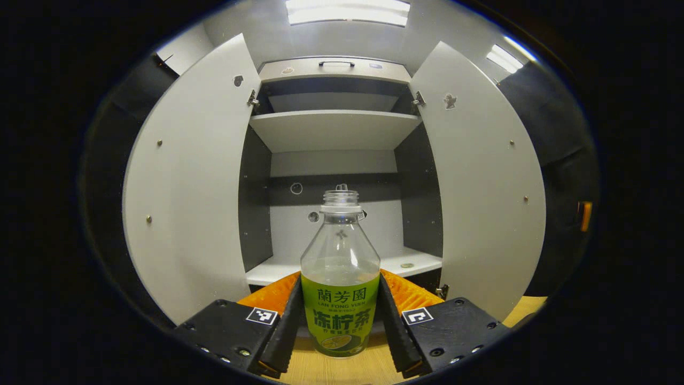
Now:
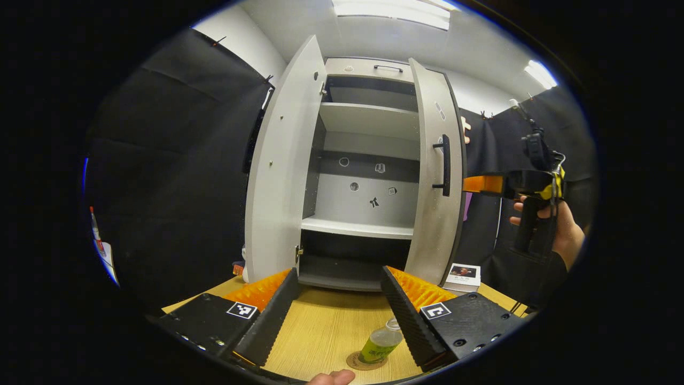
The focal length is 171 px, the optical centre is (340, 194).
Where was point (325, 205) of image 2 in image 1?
[281, 245]
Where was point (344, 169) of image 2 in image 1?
[298, 198]
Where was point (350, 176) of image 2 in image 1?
[307, 205]
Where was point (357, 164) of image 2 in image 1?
[313, 189]
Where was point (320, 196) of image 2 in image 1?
[275, 235]
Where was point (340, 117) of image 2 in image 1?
[283, 132]
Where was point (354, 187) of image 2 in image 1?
[313, 218]
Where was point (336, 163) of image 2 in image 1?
[288, 191]
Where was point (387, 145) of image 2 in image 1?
[347, 160]
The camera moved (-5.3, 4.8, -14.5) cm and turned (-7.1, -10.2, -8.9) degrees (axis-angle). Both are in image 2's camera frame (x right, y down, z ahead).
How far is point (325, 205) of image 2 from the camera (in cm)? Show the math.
Match in image 1: (281, 245)
Lens distortion: too large to triangulate
Estimated depth ≈ 72.3 cm
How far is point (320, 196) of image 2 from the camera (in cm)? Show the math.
Match in image 1: (275, 235)
Lens distortion: too large to triangulate
Estimated depth ≈ 72.3 cm
